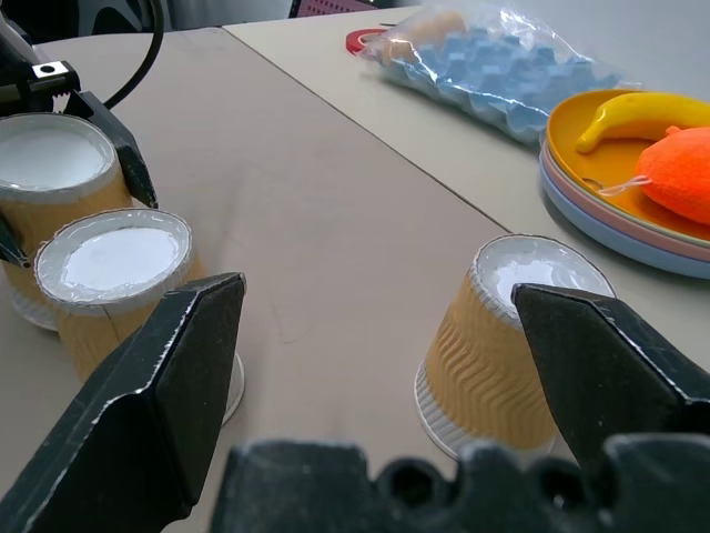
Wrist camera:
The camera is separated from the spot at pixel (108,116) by 22.8 centimetres.
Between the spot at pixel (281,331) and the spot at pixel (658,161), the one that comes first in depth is the spot at pixel (281,331).
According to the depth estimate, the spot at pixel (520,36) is 55.0 centimetres from the camera.
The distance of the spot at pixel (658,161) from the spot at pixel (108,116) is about 35.6 centimetres.
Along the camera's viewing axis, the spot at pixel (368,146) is 42.5 centimetres out.
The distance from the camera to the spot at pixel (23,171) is 19.2 centimetres.
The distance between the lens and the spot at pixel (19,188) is 18.6 centimetres.
